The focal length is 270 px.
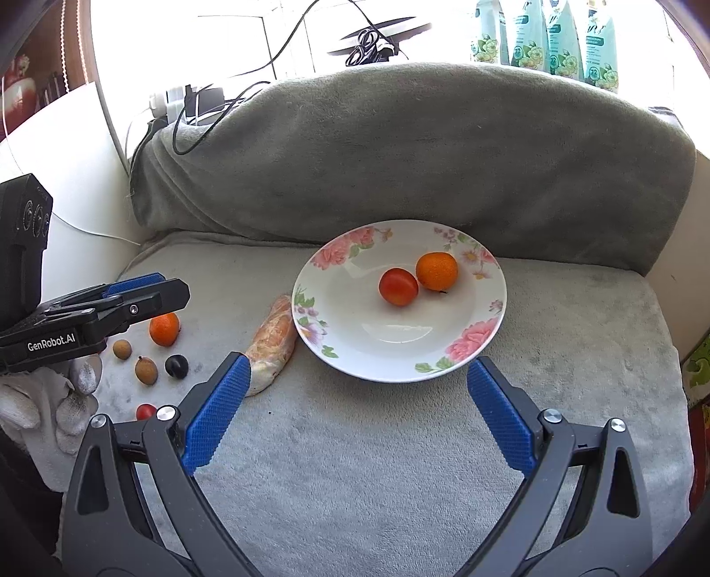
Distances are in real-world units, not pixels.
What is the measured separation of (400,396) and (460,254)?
0.140m

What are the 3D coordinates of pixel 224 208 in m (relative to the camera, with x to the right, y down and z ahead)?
(-0.178, -0.096, 0.327)

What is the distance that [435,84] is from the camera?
0.558 feet

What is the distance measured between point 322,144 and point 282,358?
0.615 ft

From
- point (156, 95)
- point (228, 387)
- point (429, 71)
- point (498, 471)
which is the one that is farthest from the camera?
point (156, 95)

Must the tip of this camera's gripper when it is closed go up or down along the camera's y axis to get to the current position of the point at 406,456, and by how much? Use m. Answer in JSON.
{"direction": "down", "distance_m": 0.076}

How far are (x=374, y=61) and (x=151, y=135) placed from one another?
0.365 m

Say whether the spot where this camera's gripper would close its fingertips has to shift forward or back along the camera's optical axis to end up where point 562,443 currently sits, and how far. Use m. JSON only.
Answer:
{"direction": "back", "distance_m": 0.080}

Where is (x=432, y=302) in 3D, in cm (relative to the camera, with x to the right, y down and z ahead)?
(6.5, 1.8, 23.1)

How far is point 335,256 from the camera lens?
0.880 feet

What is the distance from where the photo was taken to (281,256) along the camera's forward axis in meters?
0.326

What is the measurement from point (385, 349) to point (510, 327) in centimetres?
10.8

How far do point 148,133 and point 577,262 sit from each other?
2.095 feet

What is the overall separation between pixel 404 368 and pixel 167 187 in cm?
43.4

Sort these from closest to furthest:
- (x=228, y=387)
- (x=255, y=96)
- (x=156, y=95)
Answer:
(x=228, y=387) → (x=255, y=96) → (x=156, y=95)

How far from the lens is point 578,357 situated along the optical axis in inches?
6.44

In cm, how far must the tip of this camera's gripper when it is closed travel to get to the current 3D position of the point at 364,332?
9.1

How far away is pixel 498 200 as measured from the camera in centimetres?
22.5

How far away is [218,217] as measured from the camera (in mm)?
344

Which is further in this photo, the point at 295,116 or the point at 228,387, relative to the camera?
the point at 295,116

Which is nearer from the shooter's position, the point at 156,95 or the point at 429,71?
the point at 429,71

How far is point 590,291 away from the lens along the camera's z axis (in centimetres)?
20.3

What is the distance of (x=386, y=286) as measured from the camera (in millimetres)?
223

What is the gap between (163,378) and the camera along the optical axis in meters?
0.215

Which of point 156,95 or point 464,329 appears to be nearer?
point 464,329

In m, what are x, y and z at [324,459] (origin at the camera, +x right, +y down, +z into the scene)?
(-0.022, 0.119, 0.154)

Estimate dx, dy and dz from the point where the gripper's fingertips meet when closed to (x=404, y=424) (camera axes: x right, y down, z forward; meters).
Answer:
(0.031, 0.060, 0.036)
